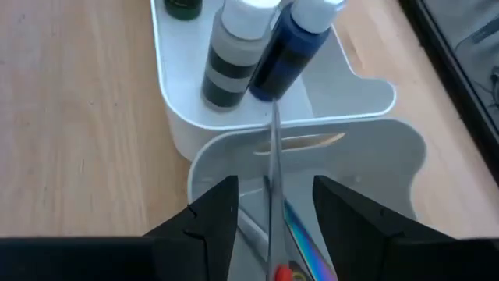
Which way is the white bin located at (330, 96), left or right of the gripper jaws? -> right
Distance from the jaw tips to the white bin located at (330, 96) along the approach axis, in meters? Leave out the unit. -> 0.108
